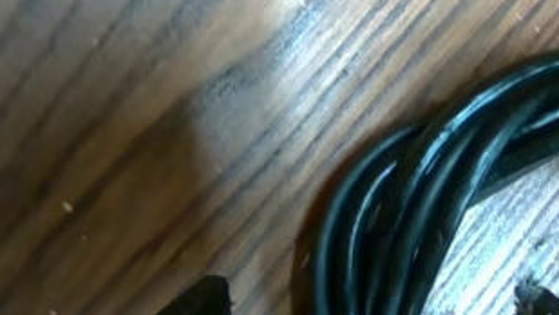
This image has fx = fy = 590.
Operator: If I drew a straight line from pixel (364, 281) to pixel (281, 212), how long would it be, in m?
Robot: 0.022 m
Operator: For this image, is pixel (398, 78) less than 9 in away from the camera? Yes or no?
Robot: yes
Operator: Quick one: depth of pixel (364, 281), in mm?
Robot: 121 mm
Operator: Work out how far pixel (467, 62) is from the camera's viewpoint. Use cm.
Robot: 12.0 cm
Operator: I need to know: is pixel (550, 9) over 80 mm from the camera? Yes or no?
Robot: yes
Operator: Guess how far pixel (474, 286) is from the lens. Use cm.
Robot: 13.3 cm
